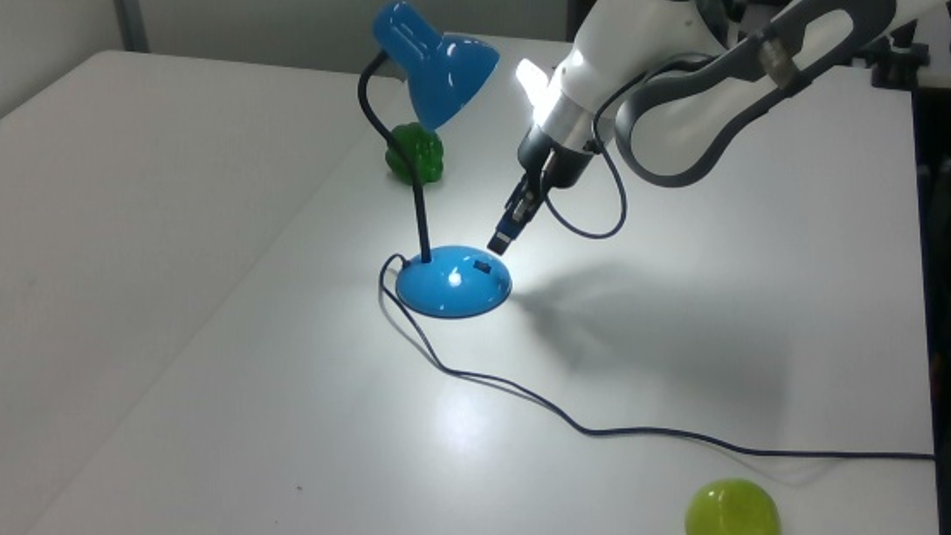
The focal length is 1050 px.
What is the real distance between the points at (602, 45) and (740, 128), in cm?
16.3
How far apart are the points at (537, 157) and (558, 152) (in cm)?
2.4
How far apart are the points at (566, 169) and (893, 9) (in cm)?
35.1
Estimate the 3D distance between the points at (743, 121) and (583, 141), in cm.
19.0
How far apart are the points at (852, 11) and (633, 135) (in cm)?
20.4
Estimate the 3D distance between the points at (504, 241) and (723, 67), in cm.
36.1
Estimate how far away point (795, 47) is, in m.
0.875
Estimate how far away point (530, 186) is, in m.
1.115
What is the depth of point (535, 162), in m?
1.100
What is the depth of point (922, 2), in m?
0.864
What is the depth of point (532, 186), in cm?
111.4
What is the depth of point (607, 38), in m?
0.995
